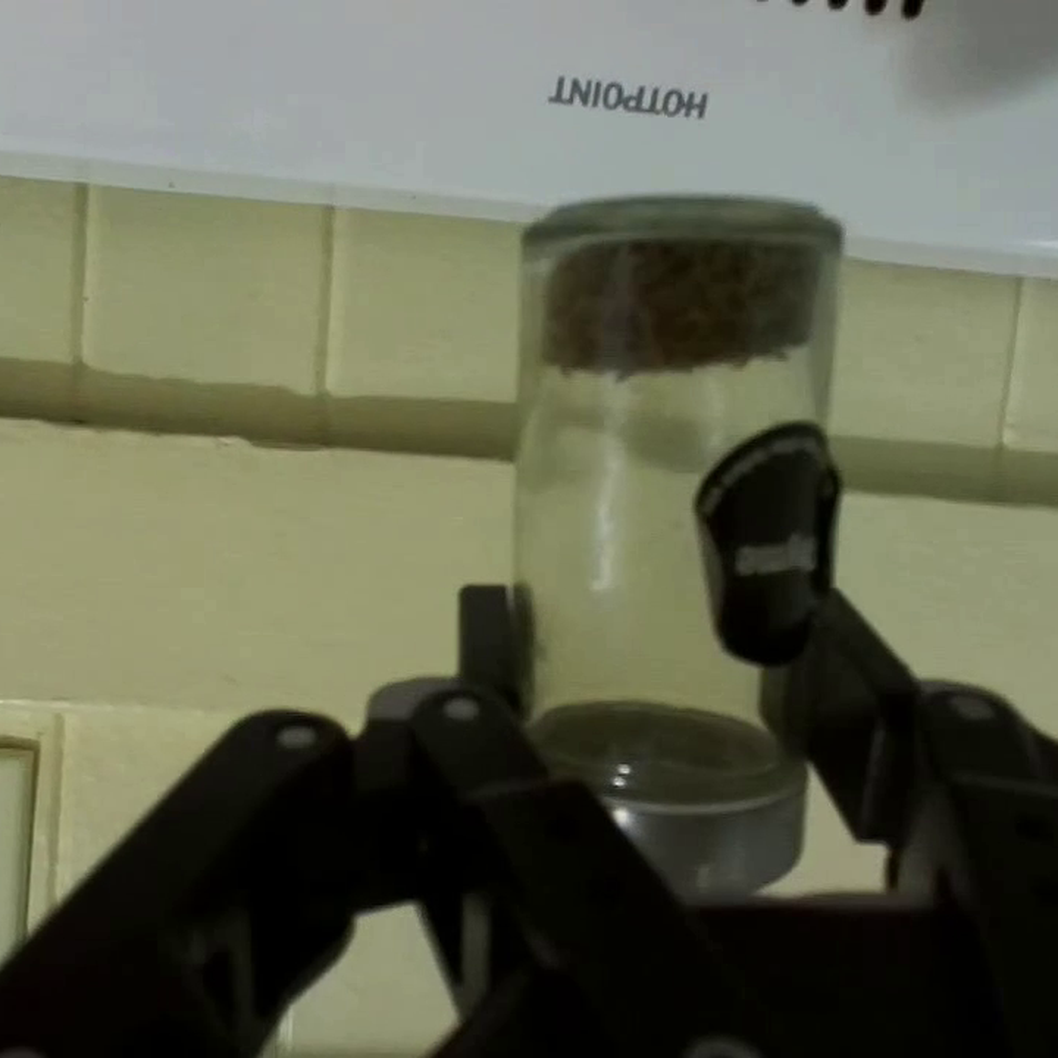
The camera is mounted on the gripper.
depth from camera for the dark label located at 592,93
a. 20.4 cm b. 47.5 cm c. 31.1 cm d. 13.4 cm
c. 31.1 cm
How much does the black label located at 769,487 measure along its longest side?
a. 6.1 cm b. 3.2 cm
b. 3.2 cm
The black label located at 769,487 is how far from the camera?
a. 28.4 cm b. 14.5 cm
b. 14.5 cm
